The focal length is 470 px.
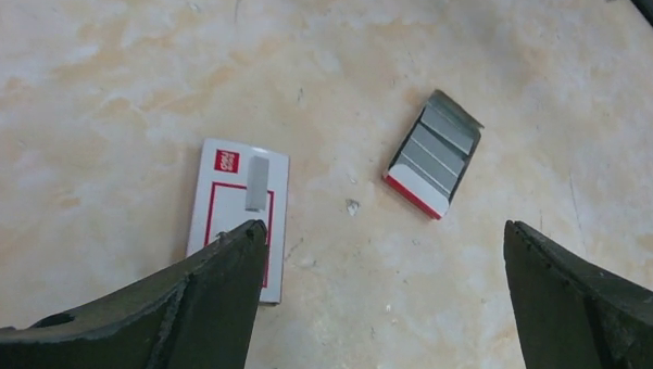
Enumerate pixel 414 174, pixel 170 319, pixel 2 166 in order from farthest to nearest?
1. pixel 414 174
2. pixel 2 166
3. pixel 170 319

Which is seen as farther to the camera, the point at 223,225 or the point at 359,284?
the point at 359,284

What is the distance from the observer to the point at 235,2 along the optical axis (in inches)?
10.02

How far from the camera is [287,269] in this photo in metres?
0.215

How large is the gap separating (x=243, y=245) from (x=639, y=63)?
44.2 centimetres

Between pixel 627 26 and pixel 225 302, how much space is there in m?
0.479

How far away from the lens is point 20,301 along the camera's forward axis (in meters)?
0.177

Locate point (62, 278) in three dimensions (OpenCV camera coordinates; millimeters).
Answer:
(-96, 34, 184)

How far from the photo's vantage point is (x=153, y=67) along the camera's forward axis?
0.738ft

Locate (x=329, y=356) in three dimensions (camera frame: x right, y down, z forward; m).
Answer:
(0.002, 0.076, 0.209)

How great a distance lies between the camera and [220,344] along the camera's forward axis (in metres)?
0.108

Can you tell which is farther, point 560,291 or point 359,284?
point 359,284

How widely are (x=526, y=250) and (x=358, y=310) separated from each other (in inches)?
4.62

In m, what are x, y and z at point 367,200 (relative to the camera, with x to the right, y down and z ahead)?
(0.022, 0.008, 0.243)

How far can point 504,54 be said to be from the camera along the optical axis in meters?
0.329

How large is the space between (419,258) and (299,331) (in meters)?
0.074

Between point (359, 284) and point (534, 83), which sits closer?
point (359, 284)

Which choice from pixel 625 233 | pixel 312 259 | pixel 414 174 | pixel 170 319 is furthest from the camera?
pixel 625 233

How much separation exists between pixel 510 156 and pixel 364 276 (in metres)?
0.137

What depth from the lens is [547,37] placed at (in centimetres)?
36.0

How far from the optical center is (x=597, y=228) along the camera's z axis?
0.304 meters

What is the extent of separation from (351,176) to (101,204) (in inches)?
4.45

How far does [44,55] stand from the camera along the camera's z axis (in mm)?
208
